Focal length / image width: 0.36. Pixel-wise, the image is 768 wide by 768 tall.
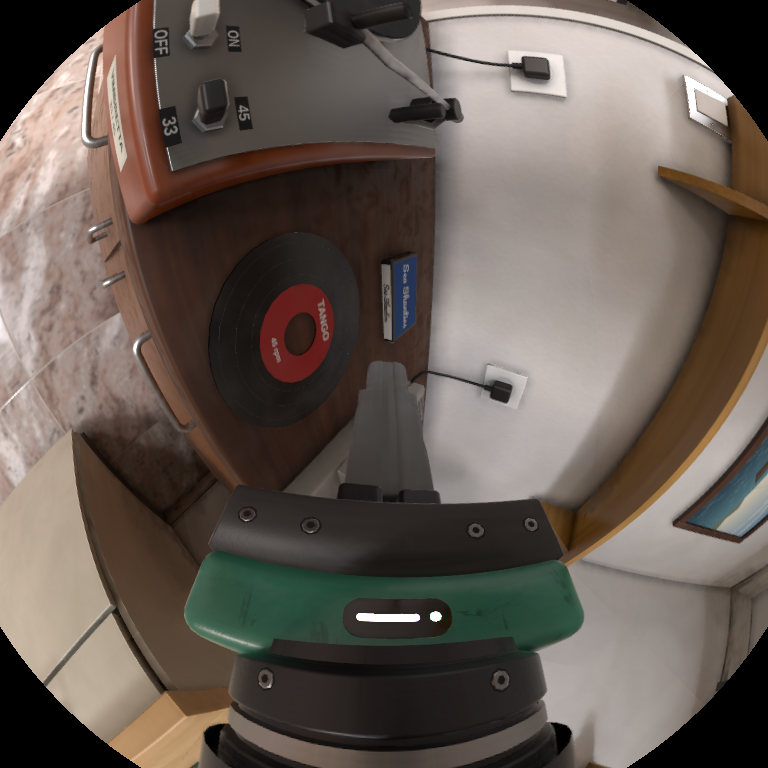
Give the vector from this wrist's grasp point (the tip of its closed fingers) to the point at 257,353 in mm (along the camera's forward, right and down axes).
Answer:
(25, -98, -17)

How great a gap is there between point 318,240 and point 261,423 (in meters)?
0.164

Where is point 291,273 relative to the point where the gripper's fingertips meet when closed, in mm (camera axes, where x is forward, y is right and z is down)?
(27, -74, -81)

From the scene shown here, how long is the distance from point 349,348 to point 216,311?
16.4 cm

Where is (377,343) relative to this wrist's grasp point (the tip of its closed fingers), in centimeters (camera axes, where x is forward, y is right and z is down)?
(18.6, -1.0, -4.7)

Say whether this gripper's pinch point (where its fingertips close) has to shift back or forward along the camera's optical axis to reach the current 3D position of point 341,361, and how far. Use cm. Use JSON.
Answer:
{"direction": "forward", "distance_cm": 12.6}

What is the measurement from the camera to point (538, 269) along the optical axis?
0.356m

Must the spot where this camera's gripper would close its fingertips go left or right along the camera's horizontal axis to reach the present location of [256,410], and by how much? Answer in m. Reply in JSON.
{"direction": "left", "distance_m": 0.106}

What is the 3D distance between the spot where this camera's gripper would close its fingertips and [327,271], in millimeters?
125

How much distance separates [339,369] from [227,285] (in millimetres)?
161

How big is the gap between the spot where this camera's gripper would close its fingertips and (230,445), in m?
0.140

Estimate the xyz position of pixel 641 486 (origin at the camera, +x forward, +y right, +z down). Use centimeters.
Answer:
(30.0, 44.6, 17.8)

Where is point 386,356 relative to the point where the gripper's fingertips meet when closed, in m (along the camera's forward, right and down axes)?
(0.219, 0.002, -0.033)

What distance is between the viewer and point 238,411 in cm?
19.2

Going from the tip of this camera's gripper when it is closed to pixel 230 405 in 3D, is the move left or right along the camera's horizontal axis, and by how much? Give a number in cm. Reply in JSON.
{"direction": "left", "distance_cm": 11.7}

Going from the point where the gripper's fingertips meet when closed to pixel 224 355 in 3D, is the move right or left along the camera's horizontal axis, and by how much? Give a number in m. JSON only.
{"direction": "left", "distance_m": 0.112}

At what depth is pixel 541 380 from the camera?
1.494 feet

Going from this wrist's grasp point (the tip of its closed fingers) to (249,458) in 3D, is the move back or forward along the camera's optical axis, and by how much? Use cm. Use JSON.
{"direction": "forward", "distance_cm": 4.8}

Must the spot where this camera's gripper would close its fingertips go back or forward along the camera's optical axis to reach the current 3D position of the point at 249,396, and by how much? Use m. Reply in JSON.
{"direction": "forward", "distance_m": 0.030}

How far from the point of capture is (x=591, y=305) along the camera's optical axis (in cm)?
33.4
